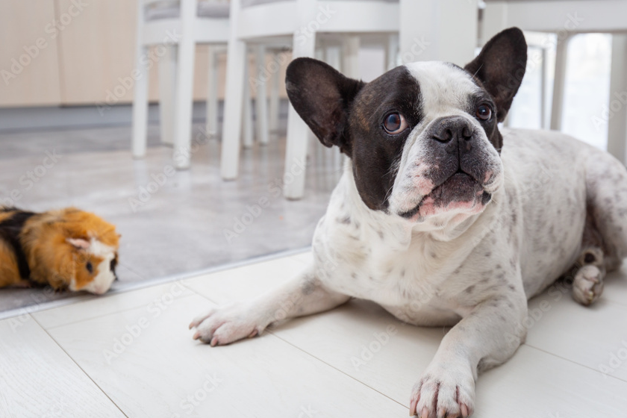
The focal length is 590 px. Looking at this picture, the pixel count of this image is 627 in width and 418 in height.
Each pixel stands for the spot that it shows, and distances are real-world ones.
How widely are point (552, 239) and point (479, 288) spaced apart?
1.32 feet

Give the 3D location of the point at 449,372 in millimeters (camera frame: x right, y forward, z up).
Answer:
(246, 1065, -294)

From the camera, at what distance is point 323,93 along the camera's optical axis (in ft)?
4.39

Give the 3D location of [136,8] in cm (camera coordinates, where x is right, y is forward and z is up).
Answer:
(-171, 577, 195)

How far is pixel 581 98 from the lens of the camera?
255 inches

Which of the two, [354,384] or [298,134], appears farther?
[298,134]

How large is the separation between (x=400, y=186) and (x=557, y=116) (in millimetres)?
2632

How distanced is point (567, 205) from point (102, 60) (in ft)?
16.7

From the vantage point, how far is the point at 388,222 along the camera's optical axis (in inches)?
48.8

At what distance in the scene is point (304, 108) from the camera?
134 centimetres

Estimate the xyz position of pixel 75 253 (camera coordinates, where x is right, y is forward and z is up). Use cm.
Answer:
(-62, 158, -12)

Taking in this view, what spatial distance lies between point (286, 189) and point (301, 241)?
0.74 metres

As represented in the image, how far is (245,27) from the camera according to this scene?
9.97 ft

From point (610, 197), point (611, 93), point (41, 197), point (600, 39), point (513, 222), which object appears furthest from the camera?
point (600, 39)

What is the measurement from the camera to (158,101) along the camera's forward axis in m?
6.36

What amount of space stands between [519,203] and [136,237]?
4.58 ft

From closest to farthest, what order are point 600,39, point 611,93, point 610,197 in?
point 610,197 → point 611,93 → point 600,39

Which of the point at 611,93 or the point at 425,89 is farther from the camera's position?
the point at 611,93

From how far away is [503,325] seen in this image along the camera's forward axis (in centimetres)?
123

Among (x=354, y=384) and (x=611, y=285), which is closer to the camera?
(x=354, y=384)

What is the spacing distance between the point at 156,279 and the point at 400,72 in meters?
0.98

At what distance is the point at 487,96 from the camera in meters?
1.24

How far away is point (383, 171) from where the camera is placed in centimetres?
121
